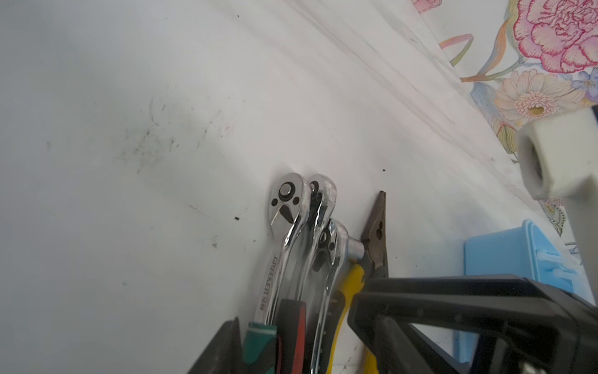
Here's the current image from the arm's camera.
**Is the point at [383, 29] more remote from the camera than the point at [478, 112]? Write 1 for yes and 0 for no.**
0

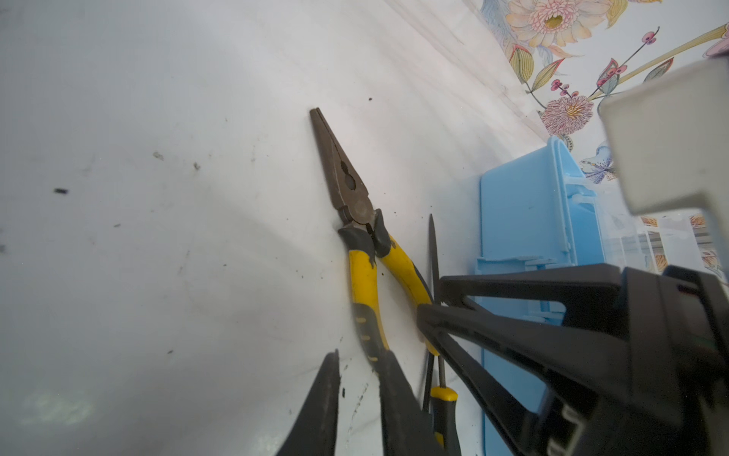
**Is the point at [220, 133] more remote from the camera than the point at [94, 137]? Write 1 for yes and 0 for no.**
1

